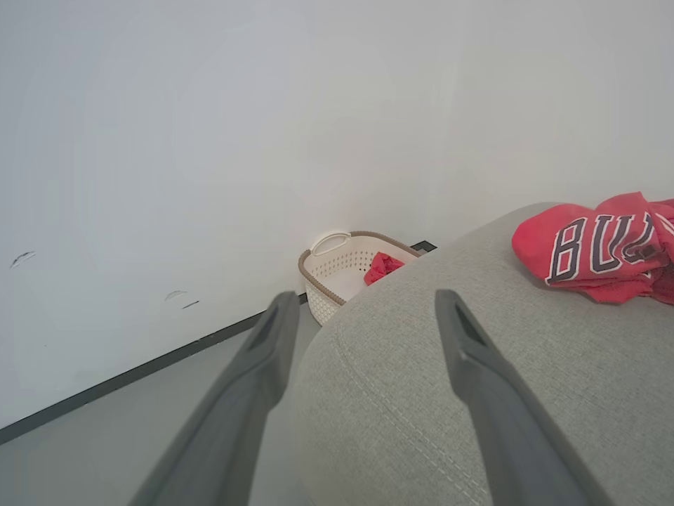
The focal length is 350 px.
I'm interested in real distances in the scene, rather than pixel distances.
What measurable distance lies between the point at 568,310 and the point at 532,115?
55.4 cm

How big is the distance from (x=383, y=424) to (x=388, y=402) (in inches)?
0.59

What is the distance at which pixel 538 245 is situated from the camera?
0.304 m

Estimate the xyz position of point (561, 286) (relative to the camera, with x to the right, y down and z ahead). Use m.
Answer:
(0.205, 0.031, 0.298)

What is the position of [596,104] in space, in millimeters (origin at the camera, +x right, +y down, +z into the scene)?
(472, -272, 571)

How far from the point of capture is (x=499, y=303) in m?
0.298

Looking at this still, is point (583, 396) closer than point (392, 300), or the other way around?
point (583, 396)

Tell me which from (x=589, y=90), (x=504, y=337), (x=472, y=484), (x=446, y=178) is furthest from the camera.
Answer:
(x=446, y=178)

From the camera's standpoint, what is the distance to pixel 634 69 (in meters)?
0.506

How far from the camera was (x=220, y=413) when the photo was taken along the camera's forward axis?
65 mm

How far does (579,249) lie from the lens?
0.280m

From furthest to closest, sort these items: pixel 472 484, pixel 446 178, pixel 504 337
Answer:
pixel 446 178 → pixel 504 337 → pixel 472 484

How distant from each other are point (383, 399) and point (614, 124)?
25.80 inches

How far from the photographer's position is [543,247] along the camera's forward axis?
11.86 inches

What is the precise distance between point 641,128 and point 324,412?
0.687 meters

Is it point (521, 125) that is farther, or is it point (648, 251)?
point (521, 125)

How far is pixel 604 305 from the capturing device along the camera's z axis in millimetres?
281

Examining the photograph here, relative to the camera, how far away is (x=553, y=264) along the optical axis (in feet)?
0.962

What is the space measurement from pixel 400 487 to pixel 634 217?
0.932 ft

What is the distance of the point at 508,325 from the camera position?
0.904 feet

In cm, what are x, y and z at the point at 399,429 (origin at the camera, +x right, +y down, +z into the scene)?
(4.1, 11.7, 22.8)

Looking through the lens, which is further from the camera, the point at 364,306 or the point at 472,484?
the point at 364,306

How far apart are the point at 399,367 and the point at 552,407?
0.107m
